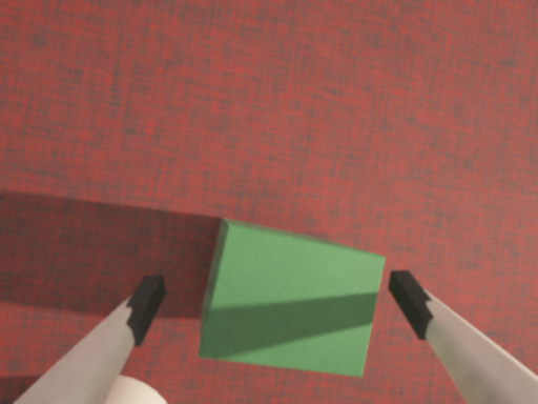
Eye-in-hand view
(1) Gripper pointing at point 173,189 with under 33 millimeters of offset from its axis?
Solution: no
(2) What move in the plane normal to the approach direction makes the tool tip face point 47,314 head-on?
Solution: left: 121 millimeters, down: 23 millimeters
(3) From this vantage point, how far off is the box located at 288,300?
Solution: 118 millimeters
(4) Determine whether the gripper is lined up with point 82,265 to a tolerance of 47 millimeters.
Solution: no
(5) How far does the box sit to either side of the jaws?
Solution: right: 3 millimeters
